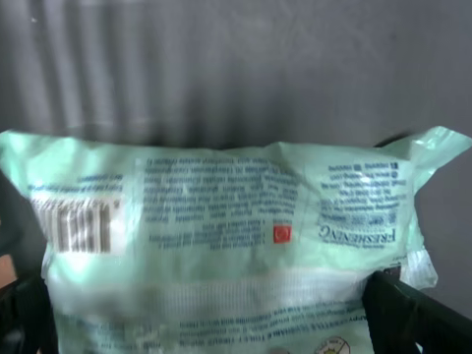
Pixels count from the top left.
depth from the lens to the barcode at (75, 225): 8.8 centimeters
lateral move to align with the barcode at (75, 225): Left by 3.6 centimeters
